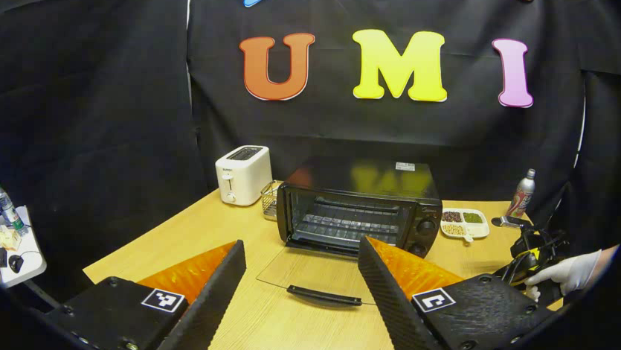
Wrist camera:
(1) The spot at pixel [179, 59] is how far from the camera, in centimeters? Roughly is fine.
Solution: 76
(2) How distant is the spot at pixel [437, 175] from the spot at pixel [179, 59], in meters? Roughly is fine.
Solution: 1.13
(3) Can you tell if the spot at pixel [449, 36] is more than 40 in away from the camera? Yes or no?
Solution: No.
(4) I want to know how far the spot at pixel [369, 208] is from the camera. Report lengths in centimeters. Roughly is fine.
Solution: 60
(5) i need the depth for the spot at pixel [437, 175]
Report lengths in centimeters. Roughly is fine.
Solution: 76
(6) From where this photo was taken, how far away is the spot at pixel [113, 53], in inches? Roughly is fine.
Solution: 20
